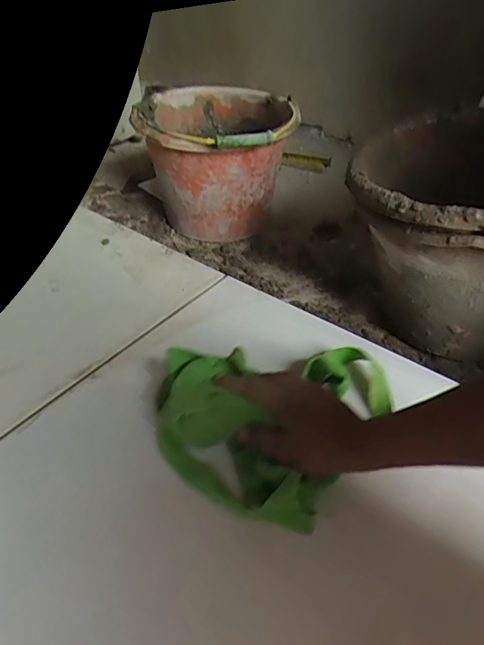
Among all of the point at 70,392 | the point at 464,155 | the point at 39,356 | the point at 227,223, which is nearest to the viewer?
the point at 70,392

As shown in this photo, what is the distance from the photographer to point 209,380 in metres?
0.485

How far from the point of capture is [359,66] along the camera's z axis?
42.36 inches

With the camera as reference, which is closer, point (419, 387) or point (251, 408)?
point (251, 408)

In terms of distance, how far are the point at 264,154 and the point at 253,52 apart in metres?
0.699

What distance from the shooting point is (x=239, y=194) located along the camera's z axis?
79.5cm

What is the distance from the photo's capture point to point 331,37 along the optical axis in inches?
42.66

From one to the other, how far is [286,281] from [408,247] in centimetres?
28.2

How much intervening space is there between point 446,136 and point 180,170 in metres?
0.388

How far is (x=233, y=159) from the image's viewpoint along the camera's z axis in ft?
2.410

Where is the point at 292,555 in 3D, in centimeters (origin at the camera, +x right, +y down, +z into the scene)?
(4.3, 20.2, 42.2)

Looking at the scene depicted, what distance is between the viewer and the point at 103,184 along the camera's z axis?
1.066 m

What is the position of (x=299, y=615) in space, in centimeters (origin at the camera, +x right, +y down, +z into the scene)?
(4.8, 24.5, 40.8)

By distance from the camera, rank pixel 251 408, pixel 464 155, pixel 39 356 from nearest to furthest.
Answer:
pixel 251 408 → pixel 39 356 → pixel 464 155

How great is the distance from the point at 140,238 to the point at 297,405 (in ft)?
1.515

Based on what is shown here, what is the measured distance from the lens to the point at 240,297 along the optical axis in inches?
26.28

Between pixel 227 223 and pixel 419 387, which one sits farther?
pixel 227 223

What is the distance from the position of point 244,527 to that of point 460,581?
18.5 cm

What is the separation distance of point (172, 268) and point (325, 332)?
0.251 meters

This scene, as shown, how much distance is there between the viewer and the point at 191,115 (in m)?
0.941

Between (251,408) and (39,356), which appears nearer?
(251,408)

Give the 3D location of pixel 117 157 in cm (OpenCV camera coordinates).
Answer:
(-30.1, -40.0, 118.1)

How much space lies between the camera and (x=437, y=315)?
57.0 cm
